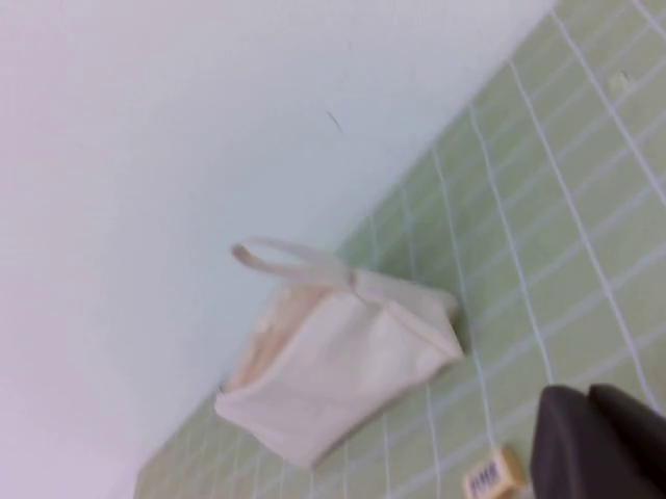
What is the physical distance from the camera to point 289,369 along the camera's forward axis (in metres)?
0.410

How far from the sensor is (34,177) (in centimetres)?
62.5

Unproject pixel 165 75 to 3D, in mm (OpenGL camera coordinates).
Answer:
(-147, 167, -566)

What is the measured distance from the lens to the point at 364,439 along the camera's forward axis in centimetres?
49.6

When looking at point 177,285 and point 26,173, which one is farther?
point 177,285

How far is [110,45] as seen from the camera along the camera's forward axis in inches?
21.45

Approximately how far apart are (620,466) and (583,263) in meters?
0.326

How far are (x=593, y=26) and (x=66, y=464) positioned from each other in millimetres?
889

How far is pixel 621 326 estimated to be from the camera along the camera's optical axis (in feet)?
1.141

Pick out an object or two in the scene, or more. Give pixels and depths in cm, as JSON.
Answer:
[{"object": "case", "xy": [333, 364], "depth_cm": 41.4}, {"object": "eraser", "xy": [491, 481], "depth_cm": 36.0}]

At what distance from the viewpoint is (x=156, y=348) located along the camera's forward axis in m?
0.797

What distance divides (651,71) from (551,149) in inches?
3.20

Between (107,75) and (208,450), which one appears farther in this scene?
(208,450)

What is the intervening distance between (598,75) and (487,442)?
0.887 ft

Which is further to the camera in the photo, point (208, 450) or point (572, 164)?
point (208, 450)

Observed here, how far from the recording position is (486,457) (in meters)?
0.385

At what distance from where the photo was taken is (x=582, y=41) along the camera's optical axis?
48.9 centimetres

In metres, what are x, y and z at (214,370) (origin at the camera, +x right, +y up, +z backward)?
(-0.152, -0.141, -0.827)
